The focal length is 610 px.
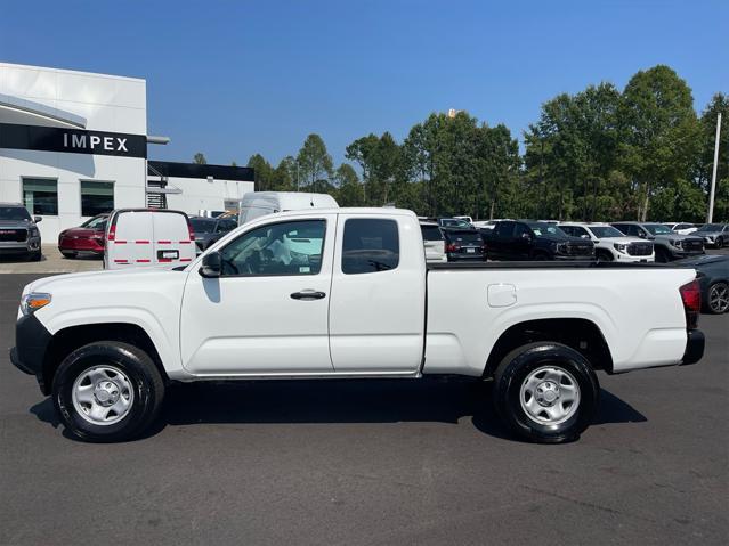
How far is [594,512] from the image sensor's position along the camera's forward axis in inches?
151

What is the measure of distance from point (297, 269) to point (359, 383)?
225cm

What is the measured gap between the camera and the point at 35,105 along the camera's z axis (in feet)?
79.9

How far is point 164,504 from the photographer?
3.89 m

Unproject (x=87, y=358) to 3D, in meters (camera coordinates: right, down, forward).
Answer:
(-2.22, 0.68, 4.87)

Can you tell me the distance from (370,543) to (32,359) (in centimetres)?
317

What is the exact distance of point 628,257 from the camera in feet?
69.6

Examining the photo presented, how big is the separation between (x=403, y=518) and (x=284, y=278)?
208 cm

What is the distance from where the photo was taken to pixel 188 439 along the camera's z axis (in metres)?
5.03

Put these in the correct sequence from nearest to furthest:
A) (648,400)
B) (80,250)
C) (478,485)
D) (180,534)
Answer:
(180,534) < (478,485) < (648,400) < (80,250)

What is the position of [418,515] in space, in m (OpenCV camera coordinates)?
(0.33, 1.50, 3.76)

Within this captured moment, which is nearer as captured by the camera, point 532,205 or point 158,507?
point 158,507

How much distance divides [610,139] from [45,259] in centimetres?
3927

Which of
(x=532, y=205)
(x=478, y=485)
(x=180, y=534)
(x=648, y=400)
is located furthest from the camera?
(x=532, y=205)

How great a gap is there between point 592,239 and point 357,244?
18.8m

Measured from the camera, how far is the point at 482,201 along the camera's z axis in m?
60.8

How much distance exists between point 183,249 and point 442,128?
51.9 m

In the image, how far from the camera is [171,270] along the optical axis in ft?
16.9

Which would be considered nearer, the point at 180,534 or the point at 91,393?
the point at 180,534

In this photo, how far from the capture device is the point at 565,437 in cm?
499

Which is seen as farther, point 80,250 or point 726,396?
point 80,250

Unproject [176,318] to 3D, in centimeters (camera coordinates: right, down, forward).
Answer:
(-151, 37, 489)

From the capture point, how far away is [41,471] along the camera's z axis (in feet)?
14.4
